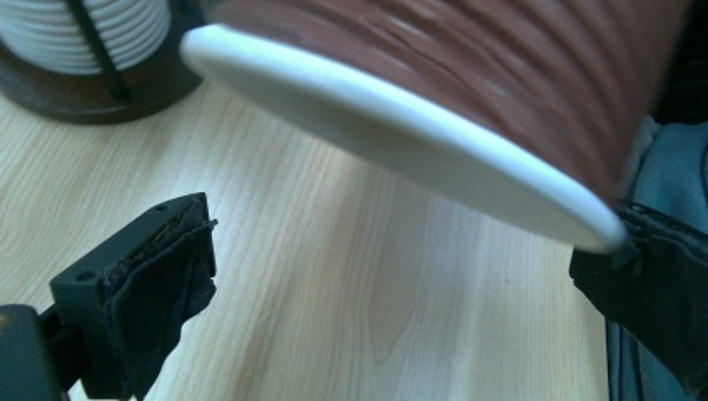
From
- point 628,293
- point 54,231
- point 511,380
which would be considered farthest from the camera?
point 511,380

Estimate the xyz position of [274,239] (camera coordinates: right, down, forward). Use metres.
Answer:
(-0.039, 0.019, 0.178)

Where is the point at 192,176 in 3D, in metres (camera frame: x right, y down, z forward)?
(-0.080, -0.012, 0.180)

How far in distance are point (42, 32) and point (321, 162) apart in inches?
5.16

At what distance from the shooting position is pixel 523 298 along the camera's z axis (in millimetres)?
198

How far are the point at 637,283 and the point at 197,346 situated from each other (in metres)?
0.15

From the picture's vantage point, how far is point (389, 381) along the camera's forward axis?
0.544 feet

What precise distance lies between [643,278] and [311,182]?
0.501 feet

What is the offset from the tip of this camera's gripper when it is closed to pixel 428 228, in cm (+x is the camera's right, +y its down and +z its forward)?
(3.1, 0.8, 8.7)

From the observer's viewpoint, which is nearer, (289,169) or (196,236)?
(196,236)

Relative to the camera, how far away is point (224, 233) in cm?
17.3

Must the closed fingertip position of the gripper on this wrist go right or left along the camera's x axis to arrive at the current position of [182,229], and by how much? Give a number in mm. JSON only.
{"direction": "left", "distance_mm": 46}

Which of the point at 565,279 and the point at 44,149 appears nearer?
the point at 44,149

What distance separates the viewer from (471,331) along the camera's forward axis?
0.18m

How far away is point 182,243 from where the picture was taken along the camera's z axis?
0.249ft

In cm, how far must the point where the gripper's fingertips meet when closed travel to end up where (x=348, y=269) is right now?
7.4

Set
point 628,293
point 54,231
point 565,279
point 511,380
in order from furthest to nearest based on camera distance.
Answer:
point 565,279, point 511,380, point 54,231, point 628,293

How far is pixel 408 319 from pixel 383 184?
7.3 centimetres

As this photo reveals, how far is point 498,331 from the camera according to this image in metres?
0.19

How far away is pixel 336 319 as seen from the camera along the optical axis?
171 mm

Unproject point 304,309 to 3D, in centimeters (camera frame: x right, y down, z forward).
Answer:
(-2.3, 5.1, 16.9)

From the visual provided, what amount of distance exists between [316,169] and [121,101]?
0.10m

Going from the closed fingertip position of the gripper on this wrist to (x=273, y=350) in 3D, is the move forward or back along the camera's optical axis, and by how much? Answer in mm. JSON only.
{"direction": "forward", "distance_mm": 46}

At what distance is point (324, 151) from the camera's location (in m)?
0.20

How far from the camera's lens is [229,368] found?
15.3 centimetres

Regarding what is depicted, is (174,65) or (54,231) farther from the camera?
(174,65)
